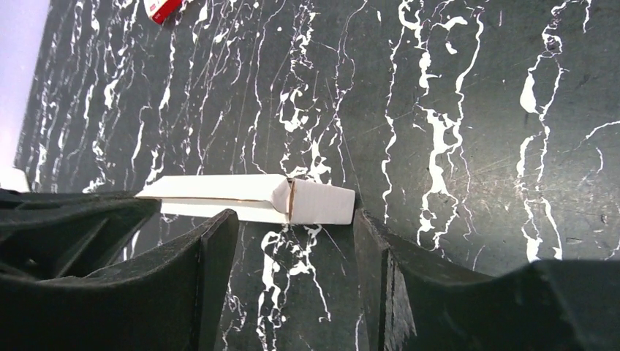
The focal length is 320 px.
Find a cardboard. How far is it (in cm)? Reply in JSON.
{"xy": [270, 197], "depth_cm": 16.6}
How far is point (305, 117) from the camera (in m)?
0.286
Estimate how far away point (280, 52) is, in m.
0.310
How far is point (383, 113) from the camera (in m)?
0.252
